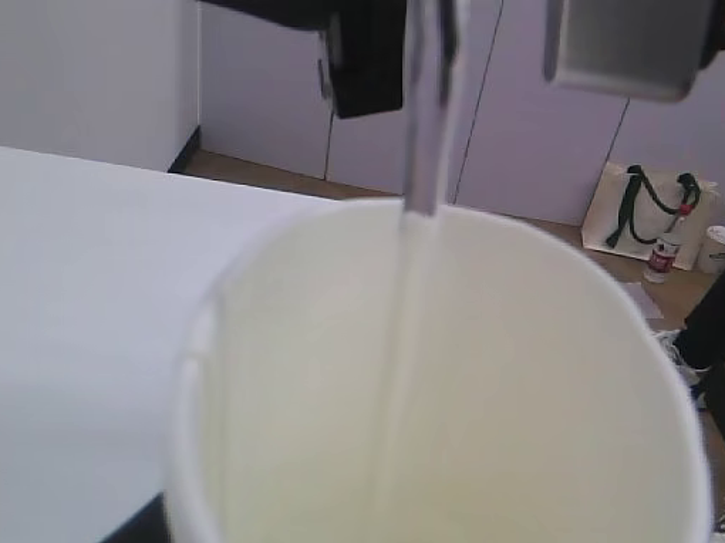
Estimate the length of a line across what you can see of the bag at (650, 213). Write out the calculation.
Physical size ≈ 33.3 cm
Edge pixels: (591, 201), (706, 225)
Size in pixels = √((706 - 591)² + (225 - 201)²) = 117 px
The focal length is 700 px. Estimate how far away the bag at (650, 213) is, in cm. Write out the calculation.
Distance = focal length × physical size / size in pixels = 700 × 33.3 / 117 = 199.2 cm
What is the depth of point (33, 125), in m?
1.04
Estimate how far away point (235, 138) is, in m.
2.04
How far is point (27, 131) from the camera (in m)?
1.02
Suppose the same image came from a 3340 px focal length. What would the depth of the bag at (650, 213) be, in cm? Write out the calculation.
Distance = focal length × physical size / size in pixels = 3340 × 33.3 / 117 = 950.6 cm
